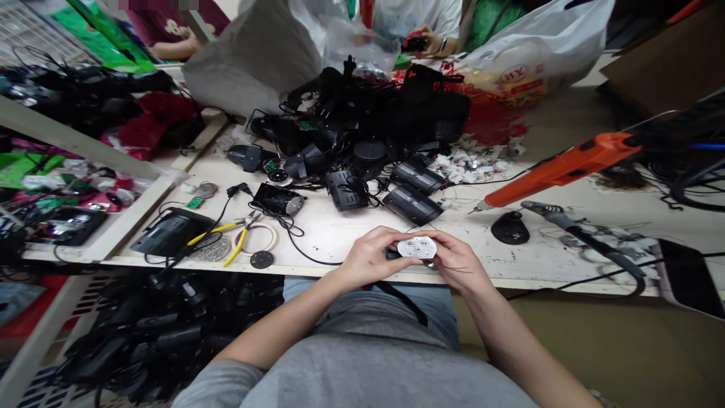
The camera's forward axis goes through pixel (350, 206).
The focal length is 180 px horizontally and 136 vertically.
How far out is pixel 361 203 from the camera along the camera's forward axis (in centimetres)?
37.0

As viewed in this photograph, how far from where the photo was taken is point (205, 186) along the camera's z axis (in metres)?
0.464

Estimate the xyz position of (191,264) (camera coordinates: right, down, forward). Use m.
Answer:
(-0.331, 0.162, 0.368)

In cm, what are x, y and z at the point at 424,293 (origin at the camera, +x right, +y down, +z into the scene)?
(18.4, 29.1, 43.7)

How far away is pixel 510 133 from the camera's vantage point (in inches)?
20.44

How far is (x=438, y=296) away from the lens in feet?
1.448

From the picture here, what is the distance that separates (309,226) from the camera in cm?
40.1

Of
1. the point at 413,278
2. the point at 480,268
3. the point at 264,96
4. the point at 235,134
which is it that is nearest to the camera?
the point at 480,268

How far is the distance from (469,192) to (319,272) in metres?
0.417

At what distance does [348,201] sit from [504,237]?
1.132 feet

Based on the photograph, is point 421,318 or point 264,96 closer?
point 421,318

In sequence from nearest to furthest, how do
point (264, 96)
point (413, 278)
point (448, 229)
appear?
point (413, 278)
point (448, 229)
point (264, 96)

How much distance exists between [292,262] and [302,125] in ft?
1.247

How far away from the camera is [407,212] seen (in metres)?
0.354

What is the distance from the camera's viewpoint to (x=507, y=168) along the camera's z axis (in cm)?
43.6

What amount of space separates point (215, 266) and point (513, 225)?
63.9 centimetres

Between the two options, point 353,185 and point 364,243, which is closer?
point 364,243

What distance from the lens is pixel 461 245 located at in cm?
27.8

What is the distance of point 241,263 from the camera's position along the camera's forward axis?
36.3cm

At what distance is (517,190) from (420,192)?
6.19 inches

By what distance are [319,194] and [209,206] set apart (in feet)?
0.910

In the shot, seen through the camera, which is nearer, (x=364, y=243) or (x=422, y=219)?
(x=364, y=243)

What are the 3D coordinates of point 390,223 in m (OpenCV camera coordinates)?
(0.092, 0.055, 0.403)
